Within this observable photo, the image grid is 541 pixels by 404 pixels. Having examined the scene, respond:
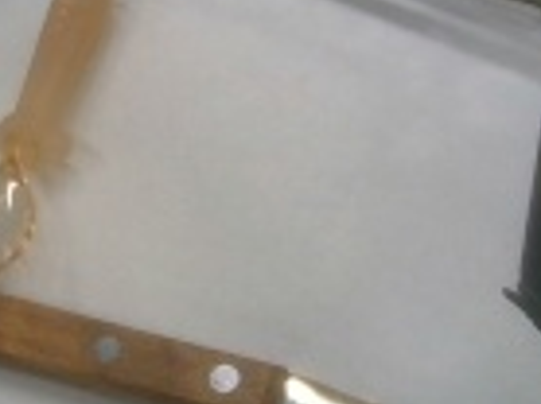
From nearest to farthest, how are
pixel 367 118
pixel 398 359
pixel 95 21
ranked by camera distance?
pixel 398 359
pixel 367 118
pixel 95 21

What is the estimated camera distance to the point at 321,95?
0.765ft

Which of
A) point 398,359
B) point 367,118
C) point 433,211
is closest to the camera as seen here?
point 398,359

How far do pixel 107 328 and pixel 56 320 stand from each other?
0.040ft

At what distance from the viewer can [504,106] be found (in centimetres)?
22.2

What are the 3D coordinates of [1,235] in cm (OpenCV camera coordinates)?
(-7.0, 0.9, 21.8)

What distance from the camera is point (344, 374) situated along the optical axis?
18.2 cm

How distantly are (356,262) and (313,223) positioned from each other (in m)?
0.015

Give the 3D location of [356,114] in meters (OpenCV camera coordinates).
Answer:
(0.022, -0.024, 0.227)

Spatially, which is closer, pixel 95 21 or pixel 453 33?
pixel 453 33

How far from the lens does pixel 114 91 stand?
247mm

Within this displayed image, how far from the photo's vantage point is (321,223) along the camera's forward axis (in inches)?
8.13

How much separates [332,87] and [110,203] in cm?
6.9

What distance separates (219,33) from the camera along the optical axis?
256 mm

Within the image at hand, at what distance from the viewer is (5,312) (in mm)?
188

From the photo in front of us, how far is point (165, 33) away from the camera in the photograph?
0.260m

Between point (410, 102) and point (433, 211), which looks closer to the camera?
point (433, 211)

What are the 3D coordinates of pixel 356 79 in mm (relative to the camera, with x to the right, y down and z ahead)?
(23, -34, 235)

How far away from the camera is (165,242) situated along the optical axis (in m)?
0.210

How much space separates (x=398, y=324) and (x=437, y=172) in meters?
0.043

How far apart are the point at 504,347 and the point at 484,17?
10.4cm

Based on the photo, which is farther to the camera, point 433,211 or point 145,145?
point 145,145
